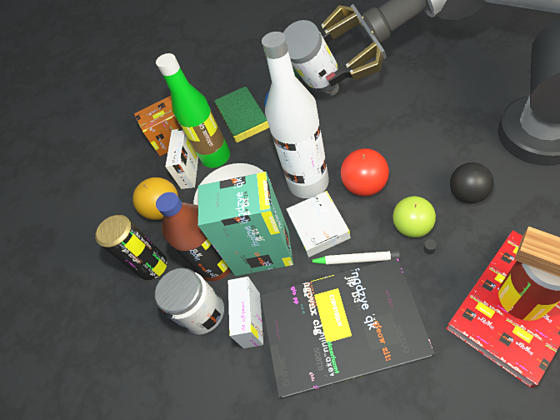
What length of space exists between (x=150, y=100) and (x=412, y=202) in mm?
643

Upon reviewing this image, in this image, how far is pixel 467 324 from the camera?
0.557 m

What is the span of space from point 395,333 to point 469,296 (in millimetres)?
118

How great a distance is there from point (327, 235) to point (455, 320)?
0.226 meters

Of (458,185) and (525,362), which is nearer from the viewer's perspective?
(525,362)

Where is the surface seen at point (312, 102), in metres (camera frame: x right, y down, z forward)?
(0.048, -0.153, 0.597)

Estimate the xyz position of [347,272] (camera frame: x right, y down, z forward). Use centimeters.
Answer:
(10.6, 9.6, 63.9)

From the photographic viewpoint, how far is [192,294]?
0.575m

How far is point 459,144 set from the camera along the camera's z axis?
29.21 inches

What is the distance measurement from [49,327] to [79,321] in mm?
51

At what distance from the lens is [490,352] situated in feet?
1.750

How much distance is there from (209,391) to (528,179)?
0.609 metres

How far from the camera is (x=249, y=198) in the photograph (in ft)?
1.830

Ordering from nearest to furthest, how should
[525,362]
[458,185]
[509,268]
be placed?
1. [525,362]
2. [509,268]
3. [458,185]

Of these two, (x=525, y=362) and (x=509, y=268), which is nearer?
(x=525, y=362)

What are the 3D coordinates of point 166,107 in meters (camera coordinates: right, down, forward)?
(-0.218, -0.200, 0.832)

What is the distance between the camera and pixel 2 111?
1.050 metres

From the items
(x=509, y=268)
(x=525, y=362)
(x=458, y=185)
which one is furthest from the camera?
(x=458, y=185)

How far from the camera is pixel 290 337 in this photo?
1.988 ft

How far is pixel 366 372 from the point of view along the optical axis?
1.835 feet

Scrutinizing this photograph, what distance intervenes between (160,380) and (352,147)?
0.509 meters

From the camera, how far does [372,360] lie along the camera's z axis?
566mm
